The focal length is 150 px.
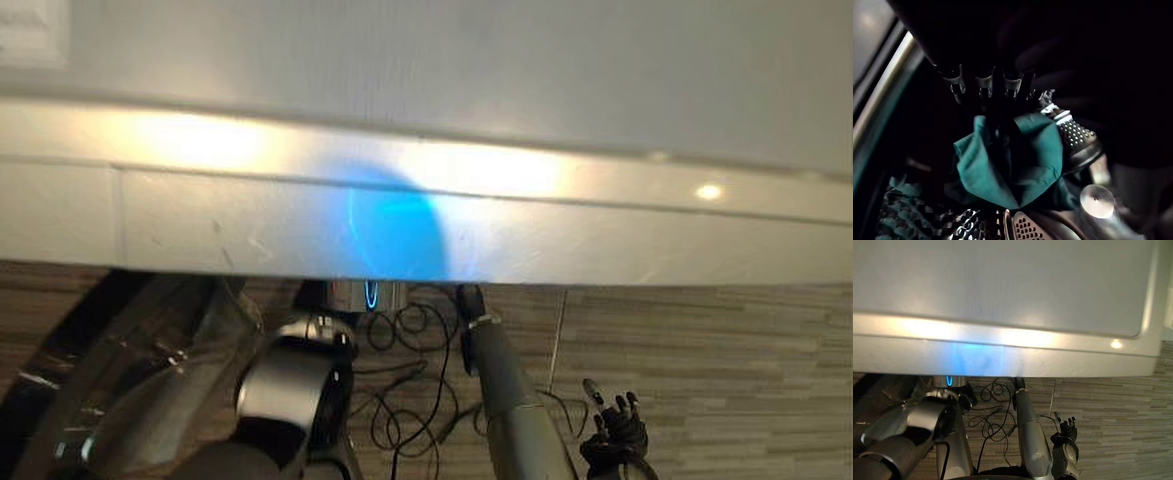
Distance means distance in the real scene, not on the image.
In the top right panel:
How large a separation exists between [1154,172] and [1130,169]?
0.01 m

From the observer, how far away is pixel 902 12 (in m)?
0.05

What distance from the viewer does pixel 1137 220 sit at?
0.12 metres

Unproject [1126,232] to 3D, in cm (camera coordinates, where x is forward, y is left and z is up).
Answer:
(13.0, -9.5, -9.3)

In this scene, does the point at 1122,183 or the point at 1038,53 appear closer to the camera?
the point at 1038,53

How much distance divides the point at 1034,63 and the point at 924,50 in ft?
0.15

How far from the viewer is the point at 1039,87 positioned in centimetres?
6.1

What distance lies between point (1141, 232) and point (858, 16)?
0.33 meters

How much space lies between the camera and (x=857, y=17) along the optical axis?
0.502 feet

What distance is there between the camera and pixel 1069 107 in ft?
0.21

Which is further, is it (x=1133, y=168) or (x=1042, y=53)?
(x=1133, y=168)

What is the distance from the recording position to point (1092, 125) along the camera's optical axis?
0.07m

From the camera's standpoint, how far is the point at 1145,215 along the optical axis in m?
0.10

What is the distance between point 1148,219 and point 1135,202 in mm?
22

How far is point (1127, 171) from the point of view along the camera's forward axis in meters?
0.09

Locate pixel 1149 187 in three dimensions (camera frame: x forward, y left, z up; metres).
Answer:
(0.089, -0.078, -0.037)

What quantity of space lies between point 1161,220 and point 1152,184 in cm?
4.5

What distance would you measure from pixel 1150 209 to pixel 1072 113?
0.10 metres

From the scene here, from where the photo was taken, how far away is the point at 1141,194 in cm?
9.4

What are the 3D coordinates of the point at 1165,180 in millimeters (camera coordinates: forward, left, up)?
(83, -82, -30)
